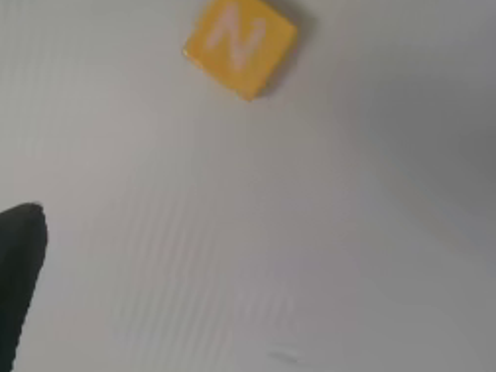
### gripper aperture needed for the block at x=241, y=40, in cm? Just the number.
3.0

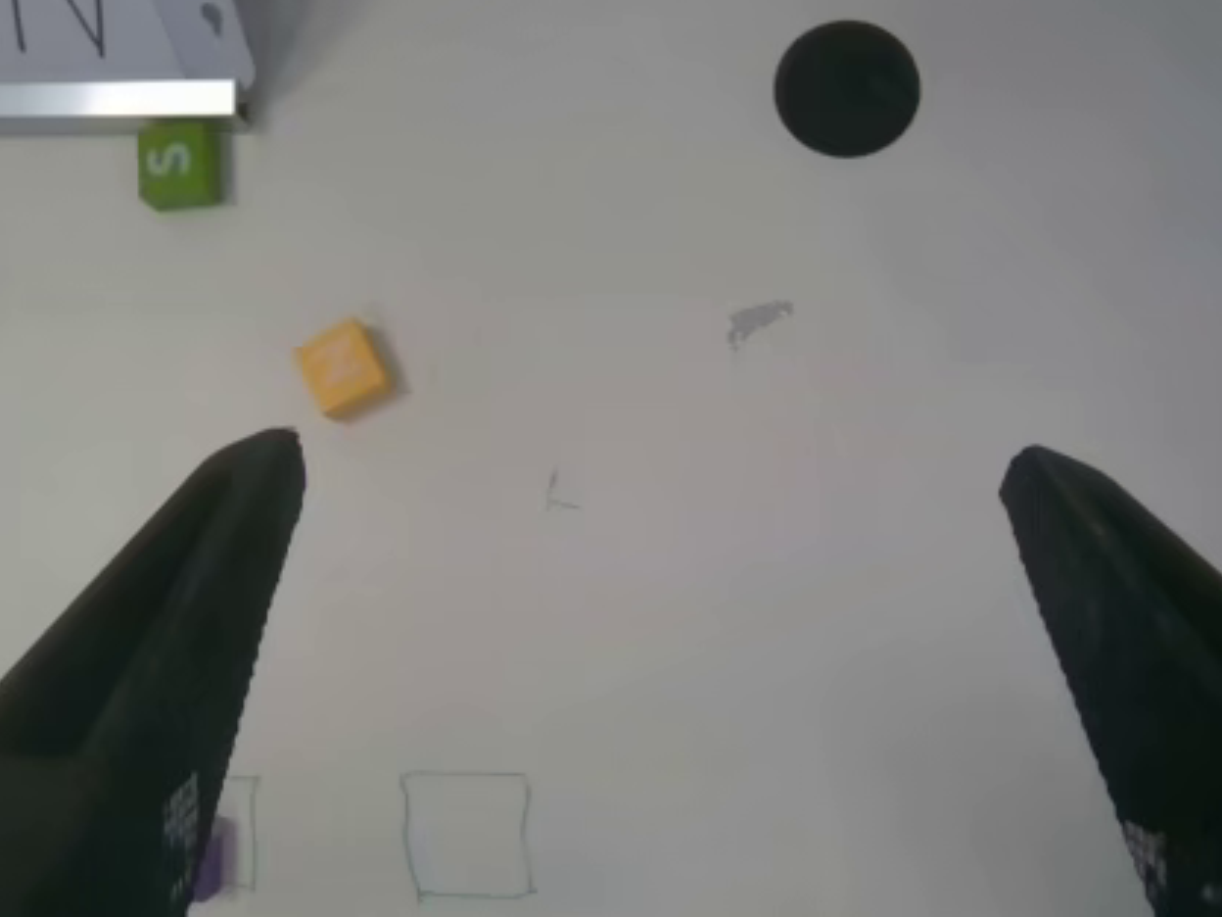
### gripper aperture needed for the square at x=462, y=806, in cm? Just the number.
4.6

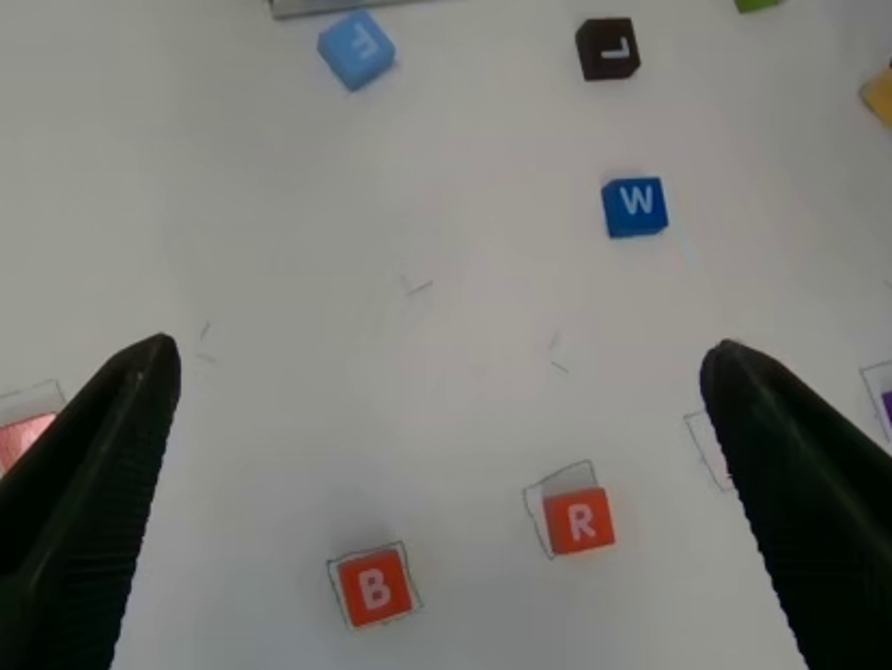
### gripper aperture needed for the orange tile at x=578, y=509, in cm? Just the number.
3.4

